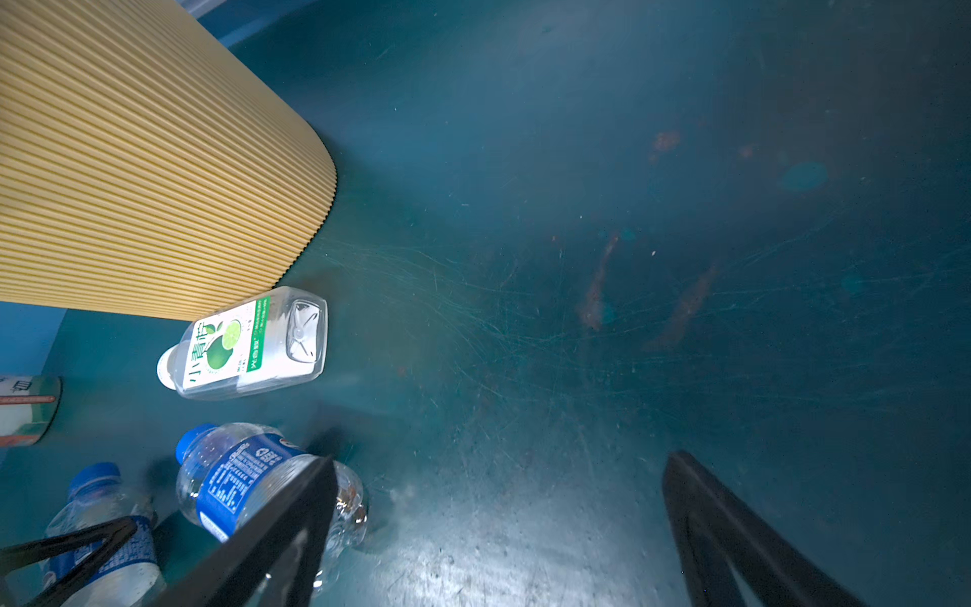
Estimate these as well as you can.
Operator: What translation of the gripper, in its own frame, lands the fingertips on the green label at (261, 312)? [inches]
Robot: 6.7 in to the left, 2.0 in down, 6.3 in forward
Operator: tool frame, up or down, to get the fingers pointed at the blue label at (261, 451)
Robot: Down
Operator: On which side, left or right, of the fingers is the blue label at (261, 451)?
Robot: Left
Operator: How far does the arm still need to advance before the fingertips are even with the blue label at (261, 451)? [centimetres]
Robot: 8.5 cm
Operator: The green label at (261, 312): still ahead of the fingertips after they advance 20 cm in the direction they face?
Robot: No
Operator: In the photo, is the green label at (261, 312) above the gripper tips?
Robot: Yes
